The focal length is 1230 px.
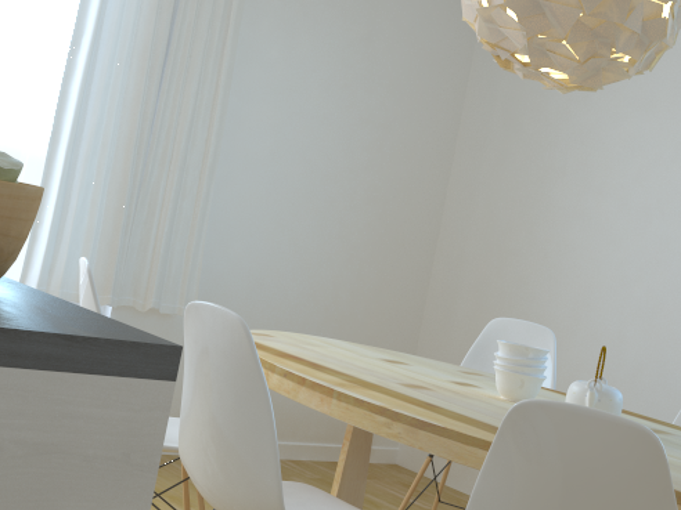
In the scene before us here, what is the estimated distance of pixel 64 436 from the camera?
4.30 ft

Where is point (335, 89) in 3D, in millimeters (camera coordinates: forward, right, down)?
(5655, -22, -772)

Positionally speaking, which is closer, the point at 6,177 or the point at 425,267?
the point at 6,177

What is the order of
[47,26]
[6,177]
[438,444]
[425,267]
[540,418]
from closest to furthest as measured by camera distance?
[6,177]
[540,418]
[438,444]
[47,26]
[425,267]

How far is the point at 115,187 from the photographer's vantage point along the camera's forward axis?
4946 mm

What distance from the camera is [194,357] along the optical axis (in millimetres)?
2695

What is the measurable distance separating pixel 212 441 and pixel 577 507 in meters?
0.91

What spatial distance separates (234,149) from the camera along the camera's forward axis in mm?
5378

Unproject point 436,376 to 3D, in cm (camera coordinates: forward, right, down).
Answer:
(368, 29, 36)

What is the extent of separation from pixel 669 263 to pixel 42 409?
408 centimetres

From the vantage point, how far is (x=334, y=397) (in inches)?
117

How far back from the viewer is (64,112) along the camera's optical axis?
485 cm

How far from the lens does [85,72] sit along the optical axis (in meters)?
4.83

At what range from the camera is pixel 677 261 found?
4981 mm

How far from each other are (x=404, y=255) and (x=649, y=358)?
145 cm

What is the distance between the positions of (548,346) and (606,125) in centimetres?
137

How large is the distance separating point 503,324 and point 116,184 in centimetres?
165

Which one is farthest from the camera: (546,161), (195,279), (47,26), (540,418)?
(546,161)

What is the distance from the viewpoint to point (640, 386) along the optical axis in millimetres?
5050

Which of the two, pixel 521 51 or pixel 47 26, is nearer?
pixel 521 51

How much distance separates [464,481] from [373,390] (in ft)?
9.30

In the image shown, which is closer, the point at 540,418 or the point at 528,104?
the point at 540,418

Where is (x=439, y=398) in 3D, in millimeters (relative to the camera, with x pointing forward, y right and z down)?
(3171, 255, 368)
